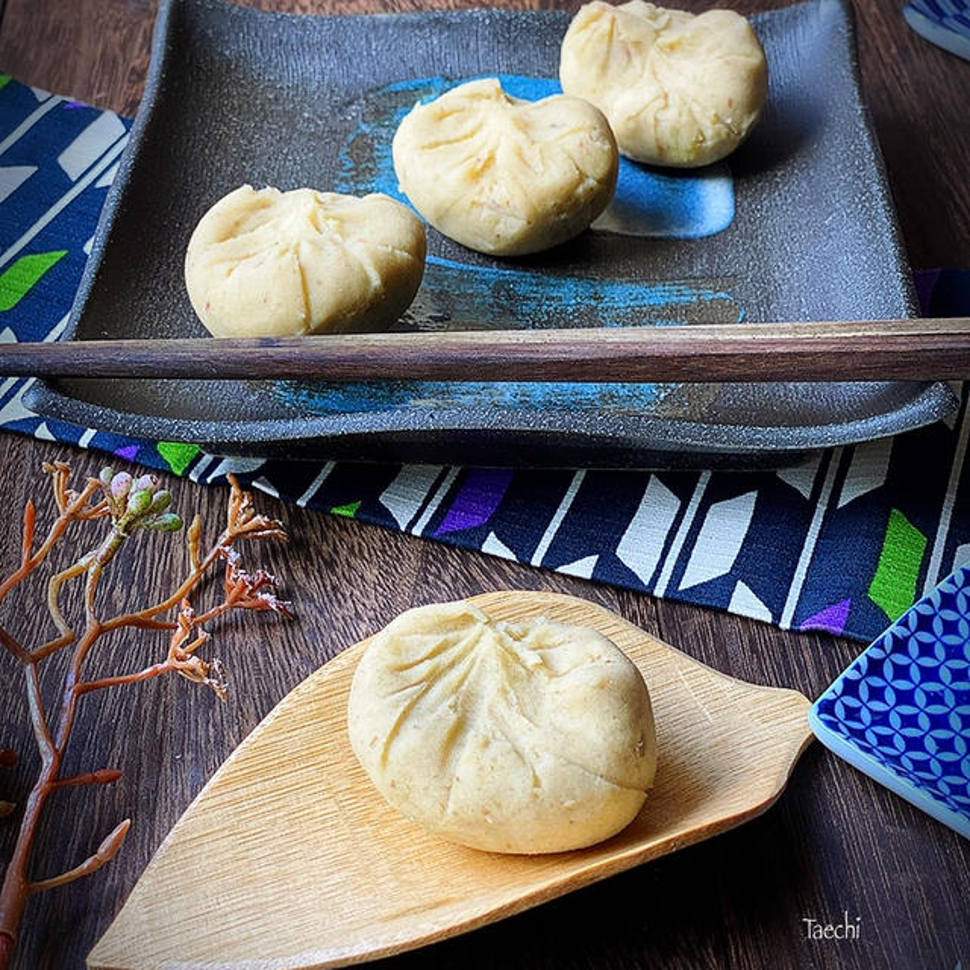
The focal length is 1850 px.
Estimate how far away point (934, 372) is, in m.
0.334
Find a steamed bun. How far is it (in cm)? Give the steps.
Pixel: (503, 729)
Endpoints: (352, 684), (652, 772)
Span in the image = √((652 - 352)² + (772 - 684)²) = 313 px
Real span ≈ 5.0 cm
Depth = focal length × real span / span in the image = 1850 × 5.0 / 313 = 29.6 cm
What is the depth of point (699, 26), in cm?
43.1
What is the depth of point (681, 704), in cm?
31.9
